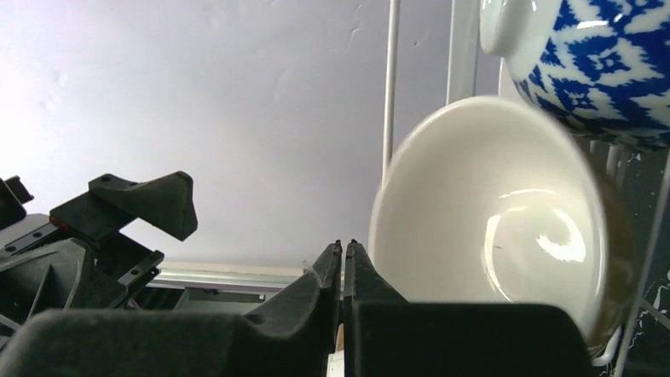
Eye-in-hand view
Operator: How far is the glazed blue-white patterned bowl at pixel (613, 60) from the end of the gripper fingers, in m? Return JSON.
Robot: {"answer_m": 0.108}
